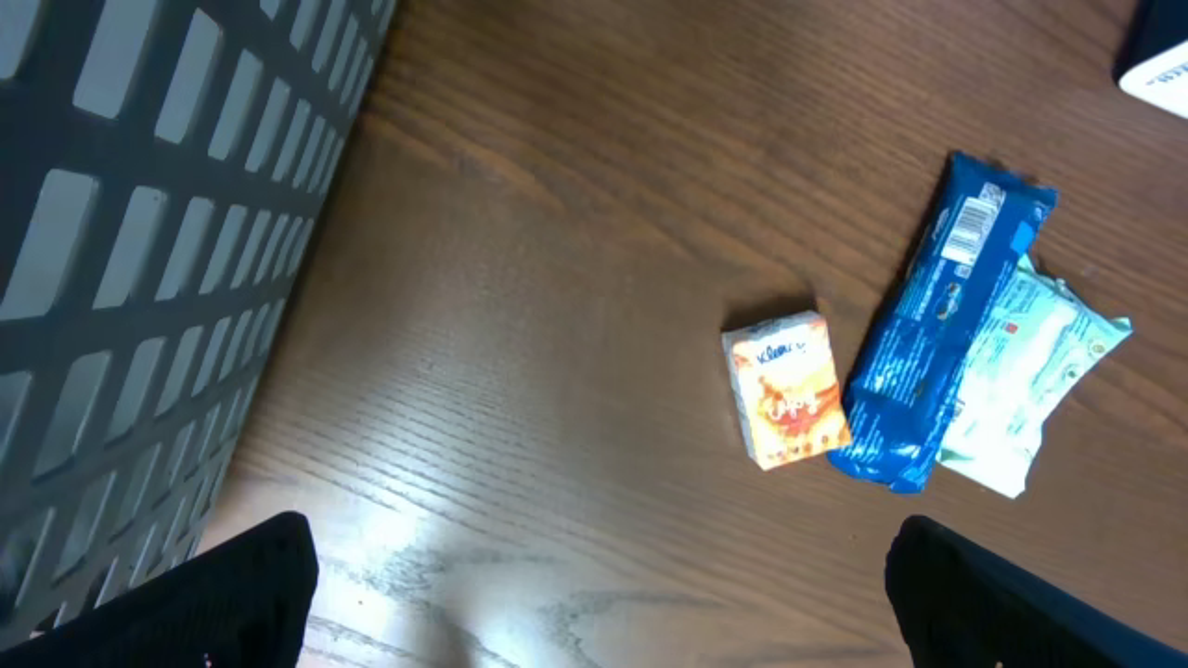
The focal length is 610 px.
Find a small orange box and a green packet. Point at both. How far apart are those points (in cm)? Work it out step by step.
Small orange box: at (776, 351), depth ≈ 31.2 cm
Green packet: at (1042, 342), depth ≈ 32.5 cm
Difference across the image ≈ 15.0 cm
Depth difference = 32.5 − 31.2 = 1.3 cm
Straight-line distance = √(difference across the image² + depth difference²) = √(15.0² + 1.3²) = 15.1 cm
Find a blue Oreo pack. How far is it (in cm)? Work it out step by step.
Position in the image: (901, 392)
Opposite edges: (865, 478), (1006, 173)
Apparent size = √((1006 − 865)² + (478 − 173)²) = 336 px
Real size ≈ 18.4 cm
Depth = focal length × real size / apparent size = 610 × 18.4 / 336 = 33.4 cm
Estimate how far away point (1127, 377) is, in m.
0.38
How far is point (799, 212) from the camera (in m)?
0.34
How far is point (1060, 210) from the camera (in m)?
0.36
